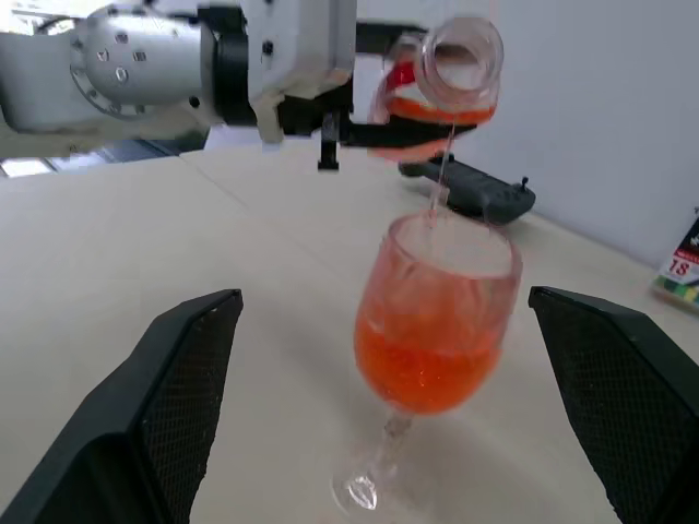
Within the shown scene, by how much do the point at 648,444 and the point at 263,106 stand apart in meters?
0.18

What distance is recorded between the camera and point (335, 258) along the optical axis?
48.3 cm

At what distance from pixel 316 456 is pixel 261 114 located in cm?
20.8

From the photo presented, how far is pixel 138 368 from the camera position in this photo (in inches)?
2.60

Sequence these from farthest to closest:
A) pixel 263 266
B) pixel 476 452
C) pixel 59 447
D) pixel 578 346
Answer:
pixel 263 266 > pixel 476 452 > pixel 578 346 > pixel 59 447

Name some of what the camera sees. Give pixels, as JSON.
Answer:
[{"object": "thin orange thread", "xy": [439, 183]}]

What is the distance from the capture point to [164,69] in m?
0.20

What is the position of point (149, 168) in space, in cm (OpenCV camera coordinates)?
(-28.7, -13.9, 62.9)

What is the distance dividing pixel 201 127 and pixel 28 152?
0.10m

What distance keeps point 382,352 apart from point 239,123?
139 millimetres

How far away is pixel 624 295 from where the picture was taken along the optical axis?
0.50 meters

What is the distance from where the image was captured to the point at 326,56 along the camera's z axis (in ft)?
0.50

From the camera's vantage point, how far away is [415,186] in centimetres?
70.0

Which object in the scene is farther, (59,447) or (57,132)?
(57,132)

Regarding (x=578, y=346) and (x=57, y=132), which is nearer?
(x=578, y=346)

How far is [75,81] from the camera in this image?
0.20 m

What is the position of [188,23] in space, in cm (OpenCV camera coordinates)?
(-7.3, -11.3, 19.9)

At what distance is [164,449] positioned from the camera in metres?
0.06
